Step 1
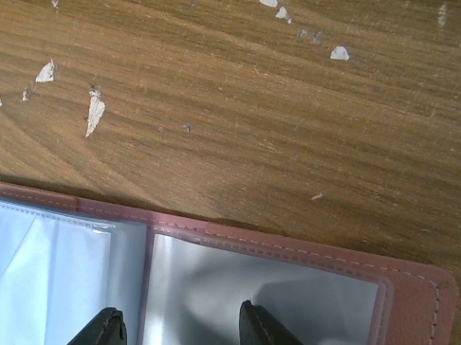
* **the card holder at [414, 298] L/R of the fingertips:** right
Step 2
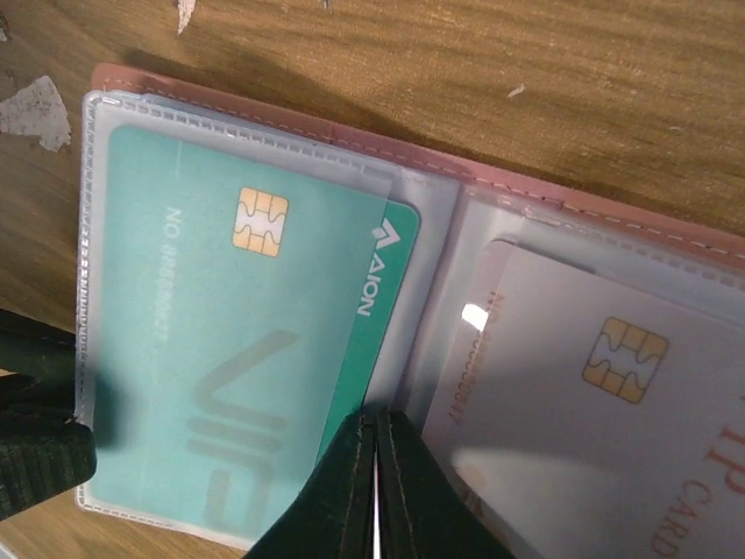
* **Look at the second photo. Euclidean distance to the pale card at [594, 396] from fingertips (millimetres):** 45
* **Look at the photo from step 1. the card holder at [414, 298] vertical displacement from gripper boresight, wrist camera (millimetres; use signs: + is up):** 15
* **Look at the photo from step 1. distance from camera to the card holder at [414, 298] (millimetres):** 84
